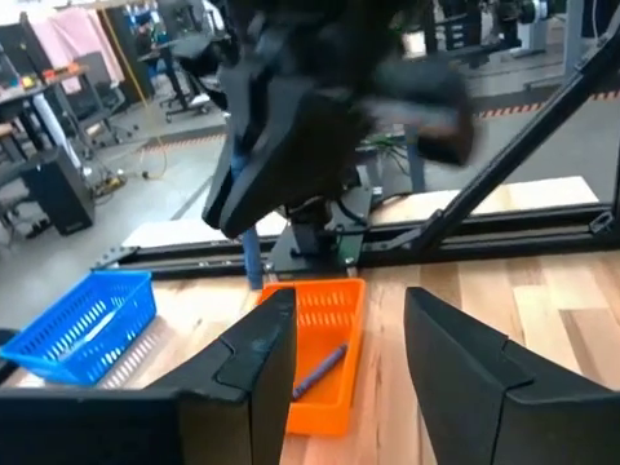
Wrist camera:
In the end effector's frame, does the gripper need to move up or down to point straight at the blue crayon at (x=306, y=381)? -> down
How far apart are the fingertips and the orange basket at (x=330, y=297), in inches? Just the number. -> 13.1
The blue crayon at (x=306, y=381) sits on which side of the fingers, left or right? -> left
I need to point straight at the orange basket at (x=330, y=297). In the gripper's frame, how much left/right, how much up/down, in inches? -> right 0.1, down 6.1
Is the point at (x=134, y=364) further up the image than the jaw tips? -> no
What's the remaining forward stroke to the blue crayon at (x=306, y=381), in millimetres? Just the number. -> 226
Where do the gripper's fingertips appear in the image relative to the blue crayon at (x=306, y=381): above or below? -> above
